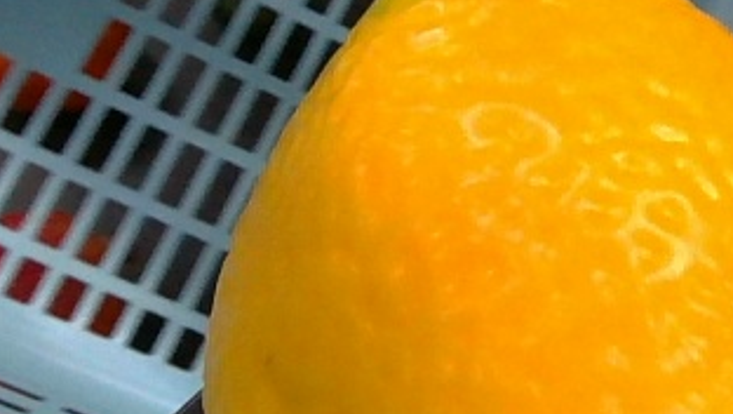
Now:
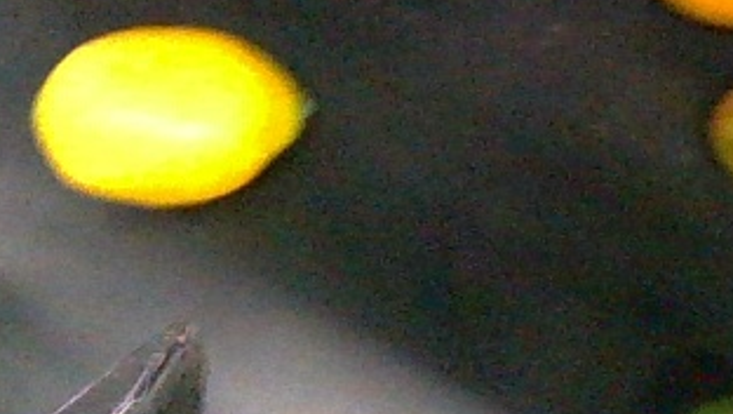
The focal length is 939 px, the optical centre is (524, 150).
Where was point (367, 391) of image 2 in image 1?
out of view
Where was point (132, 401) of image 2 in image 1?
on the gripper
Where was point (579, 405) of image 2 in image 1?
out of view
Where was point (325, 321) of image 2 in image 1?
out of view
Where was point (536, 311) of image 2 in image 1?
out of view
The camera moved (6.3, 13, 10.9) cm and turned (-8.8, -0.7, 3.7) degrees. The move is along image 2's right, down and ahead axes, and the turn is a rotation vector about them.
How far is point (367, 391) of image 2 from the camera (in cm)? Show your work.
Same point in image 1: out of view, so can't triangulate
Depth ≈ 30.8 cm
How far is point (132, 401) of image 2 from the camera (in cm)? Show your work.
Same point in image 1: it moves with the camera, so can't triangulate
Depth ≈ 8.3 cm
